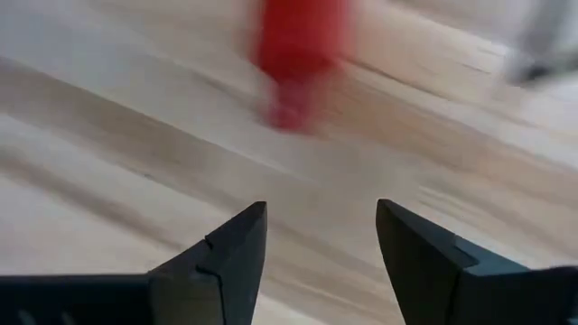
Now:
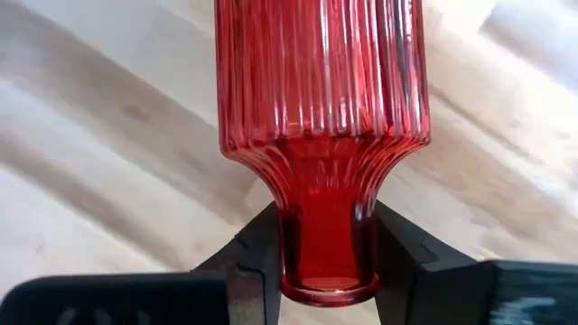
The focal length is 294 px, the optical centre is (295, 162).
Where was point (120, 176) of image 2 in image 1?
[108, 172]
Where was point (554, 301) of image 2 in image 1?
on the gripper
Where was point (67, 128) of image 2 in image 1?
[65, 142]
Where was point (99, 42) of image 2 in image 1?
[77, 73]
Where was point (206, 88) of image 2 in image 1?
[159, 91]
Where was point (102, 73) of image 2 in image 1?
[83, 96]
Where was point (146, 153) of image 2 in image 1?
[124, 150]
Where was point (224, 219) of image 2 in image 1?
[190, 192]
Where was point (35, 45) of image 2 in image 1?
[34, 85]
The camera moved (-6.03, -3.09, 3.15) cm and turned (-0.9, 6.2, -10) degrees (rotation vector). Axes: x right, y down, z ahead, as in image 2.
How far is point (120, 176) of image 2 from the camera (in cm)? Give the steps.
In image 1: (108, 172)
Lens distortion: small
Corrected for the turn = (108, 172) rotated by (0.9, -6.2, 10) degrees = (61, 130)
Disparity in x = 61 − 120 = -59 px
Pixels from centre = 61 − 295 = -234 px
Depth = (focal length × move right − pixels from centre × move ahead) / disparity = (294 × (-6.03) − (-234) × 3.15) / (-59) = (-1772.82 − (-737.1)) / (-59) = -1035.72 / (-59) = 17.6 cm
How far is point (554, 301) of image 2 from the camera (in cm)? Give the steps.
In image 1: it moves with the camera, so can't triangulate
Depth by eye ≈ 3.5 cm
